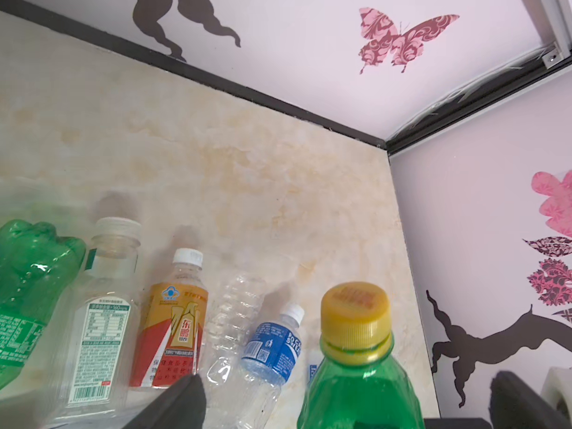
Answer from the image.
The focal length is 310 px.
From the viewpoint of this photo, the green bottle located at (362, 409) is 12.4 cm away.
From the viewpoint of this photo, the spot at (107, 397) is 29.2 cm away.
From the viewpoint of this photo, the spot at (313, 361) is 48.6 cm away.
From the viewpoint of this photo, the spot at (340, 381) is 12.8 cm away.
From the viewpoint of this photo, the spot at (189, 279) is 35.9 cm away.
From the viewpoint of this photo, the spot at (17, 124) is 36.3 cm away.
